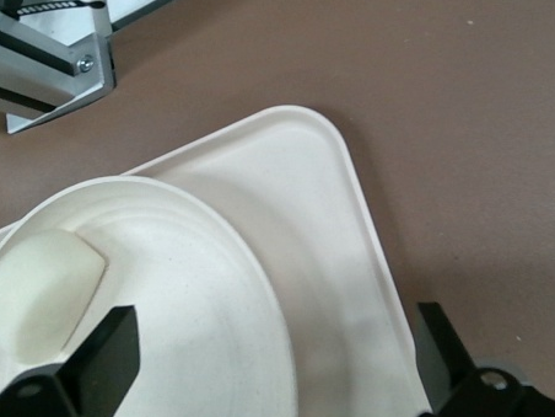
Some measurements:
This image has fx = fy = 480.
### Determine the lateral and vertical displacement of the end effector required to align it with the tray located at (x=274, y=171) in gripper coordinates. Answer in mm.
left by 6 millimeters, up by 35 millimeters

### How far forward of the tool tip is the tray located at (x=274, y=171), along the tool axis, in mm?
roughly 79 millimeters

